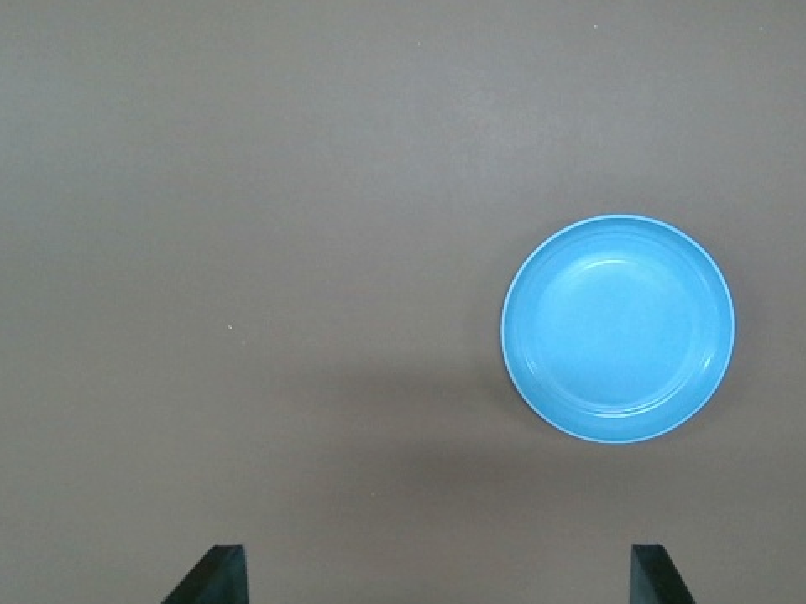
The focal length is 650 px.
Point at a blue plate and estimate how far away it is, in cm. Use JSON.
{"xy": [620, 307], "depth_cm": 56.5}
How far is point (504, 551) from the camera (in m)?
0.602
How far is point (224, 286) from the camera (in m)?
0.584
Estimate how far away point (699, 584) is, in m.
0.599
